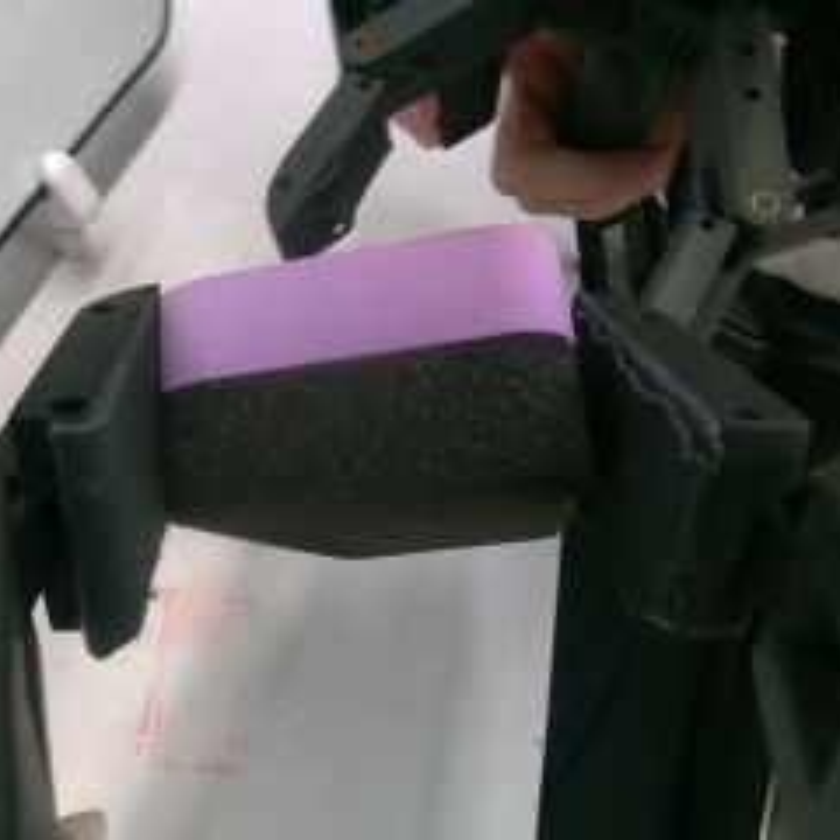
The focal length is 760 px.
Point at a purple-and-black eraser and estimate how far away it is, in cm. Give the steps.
Position in the image: (425, 470)
Endpoints: (163, 421), (577, 376)
Size in pixels = √((577 - 163)² + (421 - 376)²) = 416 px
Actual size ≈ 5.1 cm
Depth = focal length × actual size / size in pixels = 760 × 5.1 / 416 = 9.3 cm
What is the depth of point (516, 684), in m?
0.225
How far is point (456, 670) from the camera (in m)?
0.221
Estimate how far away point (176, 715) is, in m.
0.190
